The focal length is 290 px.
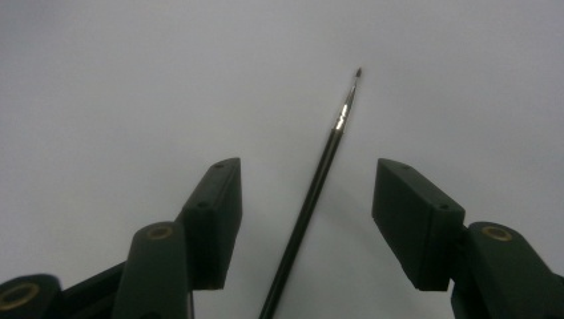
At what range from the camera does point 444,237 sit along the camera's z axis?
2.74 inches

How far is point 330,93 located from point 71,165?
14.8cm

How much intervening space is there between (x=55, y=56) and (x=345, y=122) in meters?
0.175

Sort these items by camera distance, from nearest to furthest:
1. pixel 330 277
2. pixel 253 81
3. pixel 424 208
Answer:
pixel 424 208, pixel 330 277, pixel 253 81

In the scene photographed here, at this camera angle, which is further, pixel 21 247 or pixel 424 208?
pixel 21 247

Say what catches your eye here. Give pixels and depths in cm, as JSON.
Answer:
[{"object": "brush", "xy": [313, 193], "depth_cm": 14.7}]

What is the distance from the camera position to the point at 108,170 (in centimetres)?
15.7

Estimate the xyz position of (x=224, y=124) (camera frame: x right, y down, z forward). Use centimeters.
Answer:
(-3.1, -1.9, 15.7)

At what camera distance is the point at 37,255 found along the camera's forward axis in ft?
0.498

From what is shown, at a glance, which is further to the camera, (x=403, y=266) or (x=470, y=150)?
(x=470, y=150)

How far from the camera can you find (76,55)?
0.170 meters

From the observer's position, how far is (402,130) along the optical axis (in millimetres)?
150

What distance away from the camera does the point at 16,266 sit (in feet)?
0.497

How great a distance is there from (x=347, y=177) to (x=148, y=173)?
106mm

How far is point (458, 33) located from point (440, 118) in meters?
0.050

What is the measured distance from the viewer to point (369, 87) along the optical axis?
15.5cm

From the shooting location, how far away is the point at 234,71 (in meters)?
0.162

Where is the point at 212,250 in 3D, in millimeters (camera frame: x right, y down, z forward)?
(-17, 22, 71)
